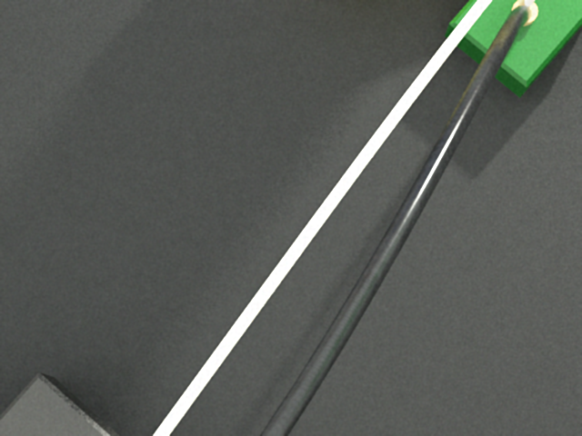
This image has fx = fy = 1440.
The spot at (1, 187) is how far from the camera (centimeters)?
~74.6 centimetres.

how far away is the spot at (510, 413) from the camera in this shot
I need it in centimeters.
~72.6 centimetres.

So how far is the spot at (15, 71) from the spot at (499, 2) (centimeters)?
~25.5 centimetres.

